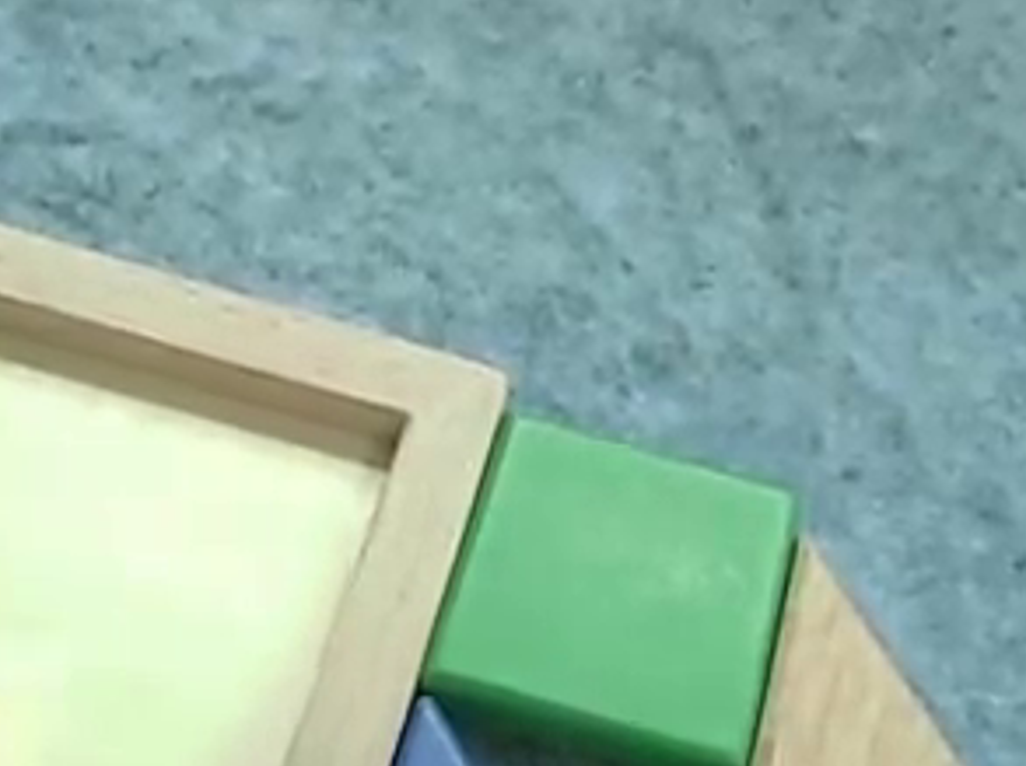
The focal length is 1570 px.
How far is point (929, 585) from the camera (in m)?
0.187
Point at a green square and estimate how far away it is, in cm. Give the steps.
Location: (614, 599)
Opposite edges: (464, 557), (771, 643)
Span in pixels = √((771 − 464)² + (643 − 557)²) = 319 px
Physical span ≈ 3.5 cm
Depth = focal length × physical span / span in pixels = 1570 × 3.5 / 319 = 17.2 cm
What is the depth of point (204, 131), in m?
0.205
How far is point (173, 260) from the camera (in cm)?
19.6
